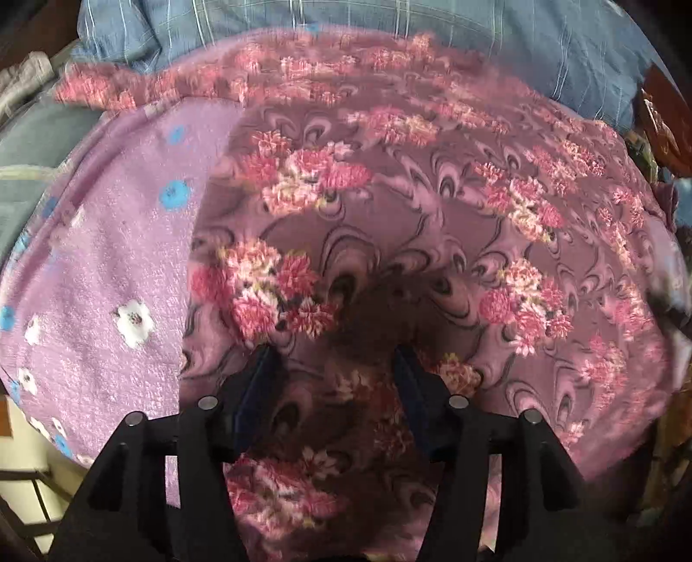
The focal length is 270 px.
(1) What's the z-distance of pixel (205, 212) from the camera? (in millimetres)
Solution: Looking through the camera, pixel (205, 212) is about 123mm away.
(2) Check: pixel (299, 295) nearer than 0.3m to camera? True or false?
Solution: true
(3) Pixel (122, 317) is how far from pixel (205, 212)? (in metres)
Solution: The distance separating pixel (205, 212) and pixel (122, 317) is roughly 0.073m.
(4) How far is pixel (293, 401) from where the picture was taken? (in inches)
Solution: Pixel (293, 401) has a depth from the camera of 3.8in.
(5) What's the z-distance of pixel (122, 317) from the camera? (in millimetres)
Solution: The camera is separated from pixel (122, 317) by 107mm.
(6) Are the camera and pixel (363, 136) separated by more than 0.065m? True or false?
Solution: true
